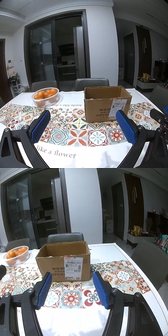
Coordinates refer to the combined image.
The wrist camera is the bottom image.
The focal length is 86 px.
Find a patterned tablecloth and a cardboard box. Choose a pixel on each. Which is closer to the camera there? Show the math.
Patterned tablecloth: at (74, 299), depth ≈ 31.0 cm
Cardboard box: at (63, 261), depth ≈ 34.7 cm
Comparison: 31.0 < 34.7
Closer to the camera: patterned tablecloth
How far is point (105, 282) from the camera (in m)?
0.09
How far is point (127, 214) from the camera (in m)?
2.05
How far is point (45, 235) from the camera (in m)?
3.54
